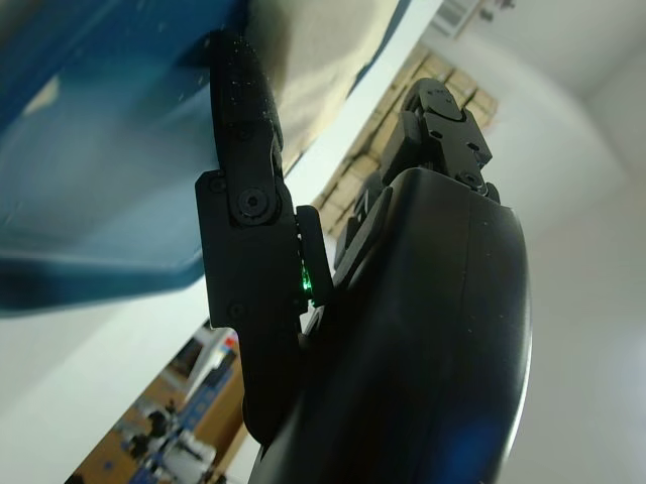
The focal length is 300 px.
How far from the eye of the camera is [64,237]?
0.335 ft

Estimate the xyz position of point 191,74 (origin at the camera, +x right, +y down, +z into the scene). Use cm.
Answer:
(-4.0, -5.4, 10.0)

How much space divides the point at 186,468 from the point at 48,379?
96.86 inches

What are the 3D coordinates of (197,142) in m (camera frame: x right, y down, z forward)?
(-0.049, -0.040, 0.129)

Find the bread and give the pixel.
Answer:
(324, 49)

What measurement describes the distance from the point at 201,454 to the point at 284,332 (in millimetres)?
2573

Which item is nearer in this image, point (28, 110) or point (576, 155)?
point (28, 110)

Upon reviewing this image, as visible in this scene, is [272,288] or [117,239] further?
[117,239]

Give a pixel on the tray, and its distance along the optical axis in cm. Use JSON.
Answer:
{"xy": [90, 151], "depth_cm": 8.8}

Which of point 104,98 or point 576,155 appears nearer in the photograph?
point 104,98

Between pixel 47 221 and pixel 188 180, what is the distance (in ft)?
0.198

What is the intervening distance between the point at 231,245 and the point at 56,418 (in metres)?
0.254

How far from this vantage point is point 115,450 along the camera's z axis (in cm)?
247.4

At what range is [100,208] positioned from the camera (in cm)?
10.7

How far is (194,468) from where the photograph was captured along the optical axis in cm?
201.9

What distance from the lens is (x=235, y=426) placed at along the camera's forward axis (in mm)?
3045

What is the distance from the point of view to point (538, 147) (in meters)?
3.160

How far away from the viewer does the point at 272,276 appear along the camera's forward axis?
0.258 feet

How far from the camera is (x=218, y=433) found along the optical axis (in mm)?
2953
